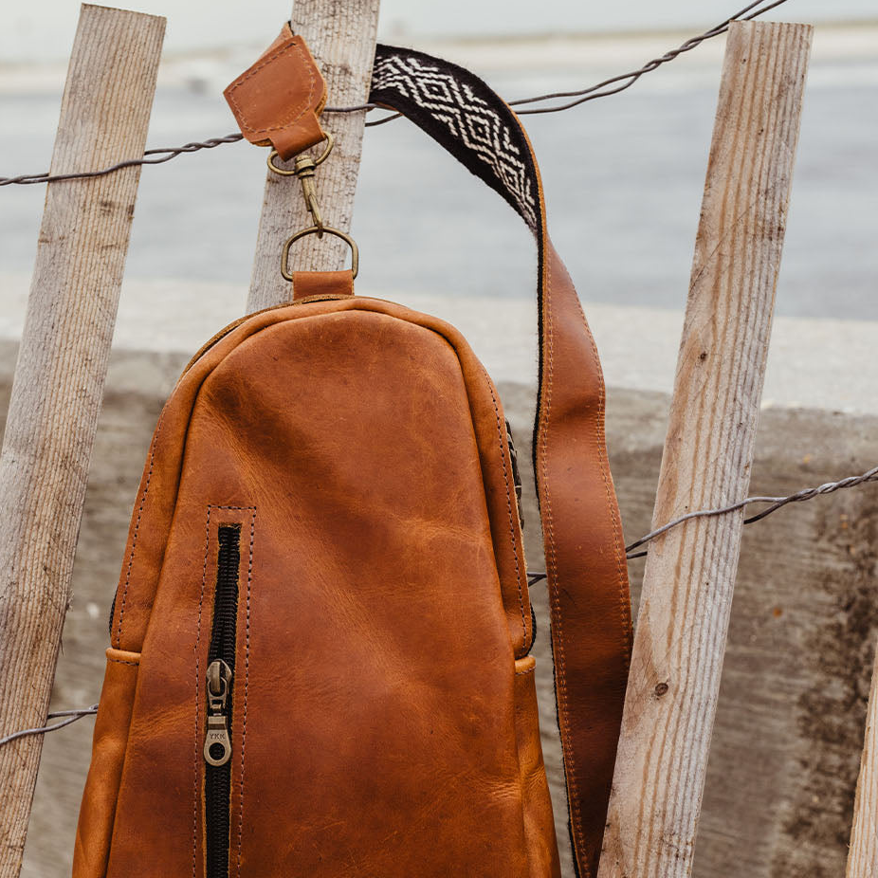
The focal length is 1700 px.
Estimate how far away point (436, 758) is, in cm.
66.3
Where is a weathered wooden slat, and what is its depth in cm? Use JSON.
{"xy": [347, 78], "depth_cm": 73.8}
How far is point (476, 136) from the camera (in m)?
0.732
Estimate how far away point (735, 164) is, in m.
0.696
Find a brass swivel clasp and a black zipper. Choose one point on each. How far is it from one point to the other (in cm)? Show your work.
Brass swivel clasp: pixel (306, 177), depth ≈ 71.6 cm
Black zipper: pixel (222, 716), depth ≈ 66.3 cm
Difference across the image ≈ 22.5 cm
Depth difference = 71.6 − 66.3 = 5.3 cm
Straight-line distance = √(difference across the image² + depth difference²) = √(22.5² + 5.3²) = 23.1 cm
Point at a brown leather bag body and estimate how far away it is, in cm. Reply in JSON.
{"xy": [324, 703], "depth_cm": 66.0}
